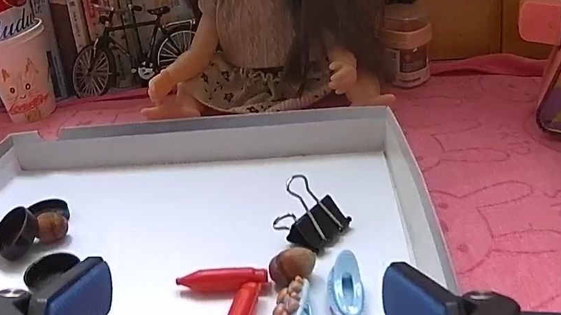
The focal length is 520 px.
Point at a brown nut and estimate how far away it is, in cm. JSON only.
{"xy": [290, 264], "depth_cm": 24.7}
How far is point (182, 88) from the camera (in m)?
0.461
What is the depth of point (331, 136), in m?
0.371
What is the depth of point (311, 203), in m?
0.321
